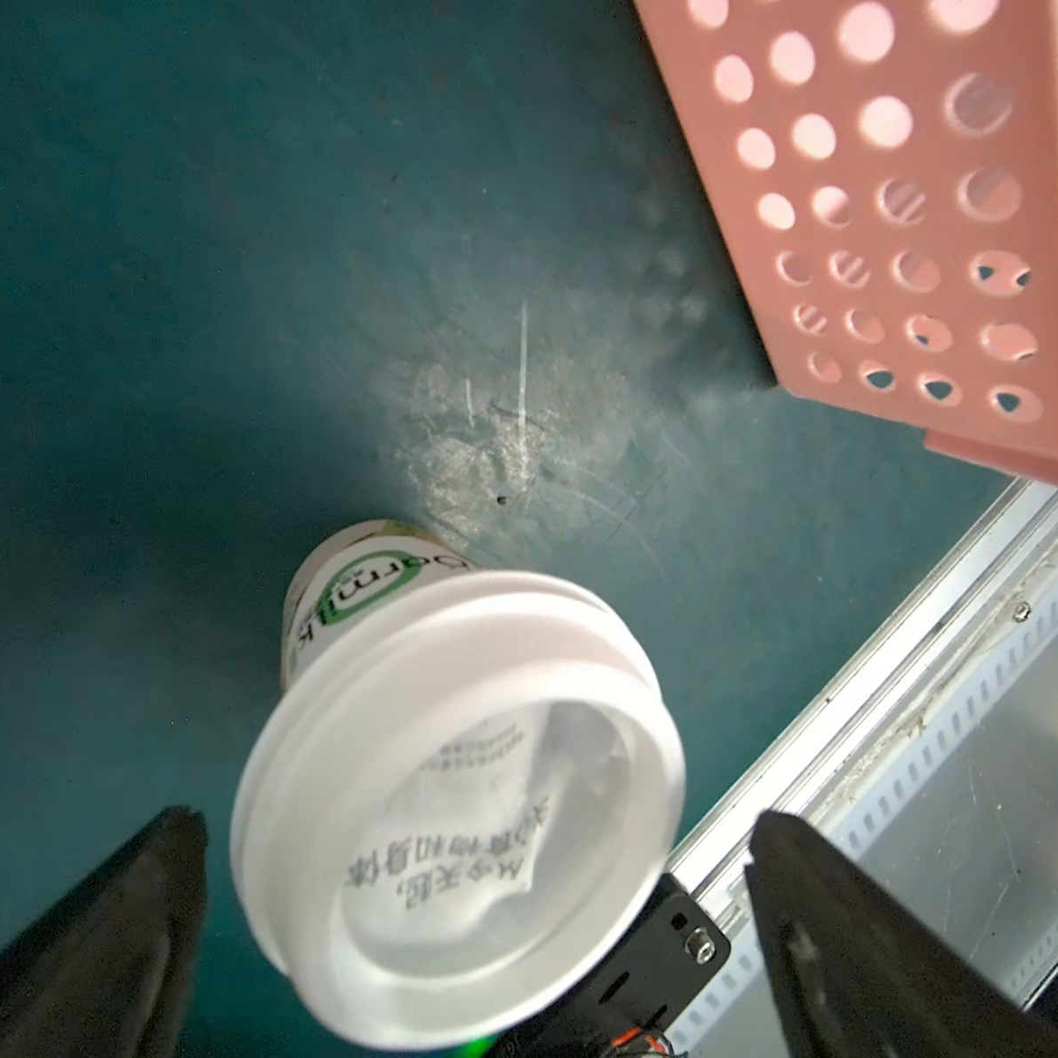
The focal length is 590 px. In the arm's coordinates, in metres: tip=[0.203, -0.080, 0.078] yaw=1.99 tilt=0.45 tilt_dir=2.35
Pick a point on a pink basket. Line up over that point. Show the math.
Pink basket: at (944, 156)
Going straight down, the gripper lands at: (481, 847)
Offset right in the picture ≈ 0.085 m
Offset up in the picture ≈ 0.099 m
Picture right, in the arm's axes = (cos(yaw), sin(yaw)) = (cos(1.99), sin(1.99)) = (-0.407, 0.913)
Picture up, in the arm's axes = (-sin(yaw), cos(yaw)) = (-0.913, -0.407)
Move = offset right × picture right + offset up × picture up = 0.085 × (-0.407, 0.913) + 0.099 × (-0.913, -0.407) = (-0.125, 0.037) m
Goal = tip + move = (0.203, -0.080) + (-0.125, 0.037) = (0.078, -0.043) m
Length of the move = √((-0.125)² + 0.037²) = 0.130 m
Lined up before the move (within 0.02 m)? 0.130 ≥ 0.02, so no
